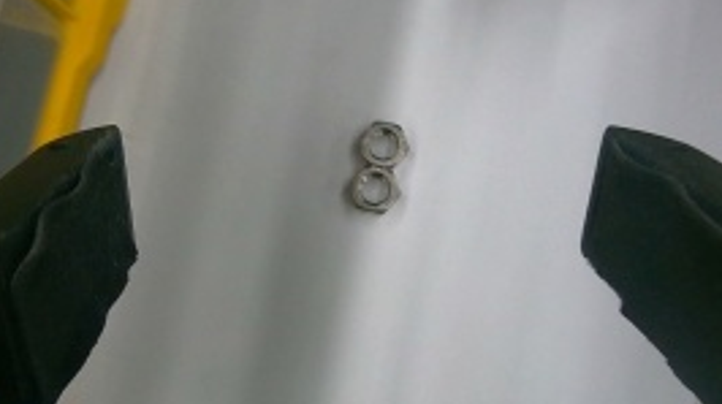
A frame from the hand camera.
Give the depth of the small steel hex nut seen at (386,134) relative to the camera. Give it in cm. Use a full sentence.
The estimated depth of the small steel hex nut seen at (386,134) from the camera is 27.6 cm.
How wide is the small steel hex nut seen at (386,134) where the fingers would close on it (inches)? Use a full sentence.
A gripper closing on the small steel hex nut seen at (386,134) needs an opening of about 0.8 in.
